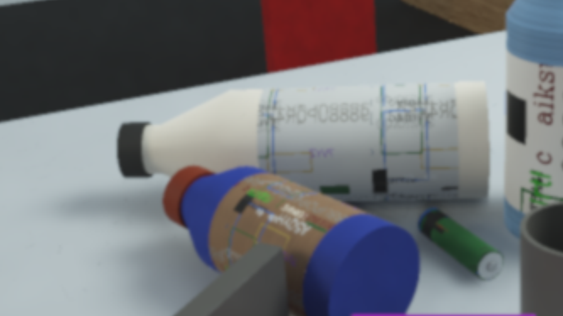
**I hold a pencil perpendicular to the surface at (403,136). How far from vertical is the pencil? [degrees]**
62°

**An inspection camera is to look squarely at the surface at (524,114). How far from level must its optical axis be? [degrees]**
0°

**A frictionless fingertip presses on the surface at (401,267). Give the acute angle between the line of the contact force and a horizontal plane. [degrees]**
0°

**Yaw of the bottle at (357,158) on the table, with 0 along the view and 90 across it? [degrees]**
81°

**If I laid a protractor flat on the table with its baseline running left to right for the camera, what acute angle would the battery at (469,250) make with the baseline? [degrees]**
67°

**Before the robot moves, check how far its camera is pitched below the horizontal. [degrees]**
23°

